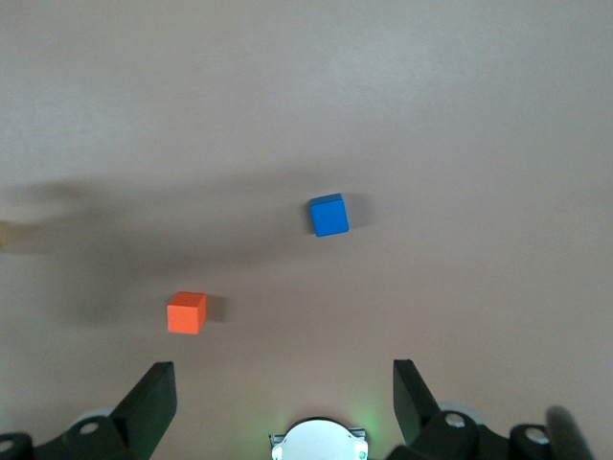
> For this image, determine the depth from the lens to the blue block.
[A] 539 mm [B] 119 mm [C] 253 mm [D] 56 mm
A
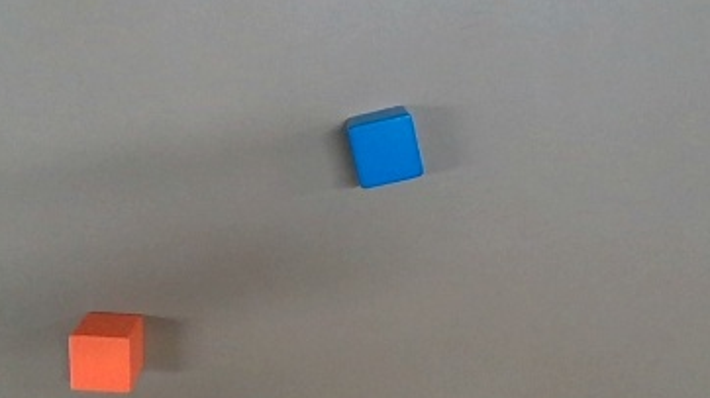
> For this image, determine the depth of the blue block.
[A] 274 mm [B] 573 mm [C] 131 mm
B
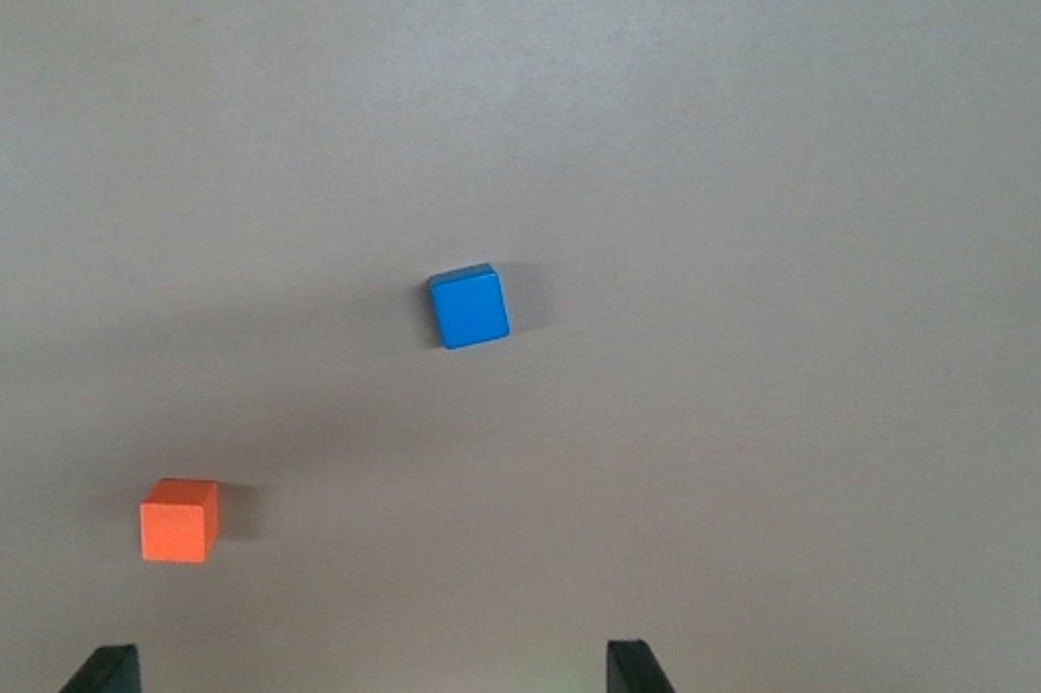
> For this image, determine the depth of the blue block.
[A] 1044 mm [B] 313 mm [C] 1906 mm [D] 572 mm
D
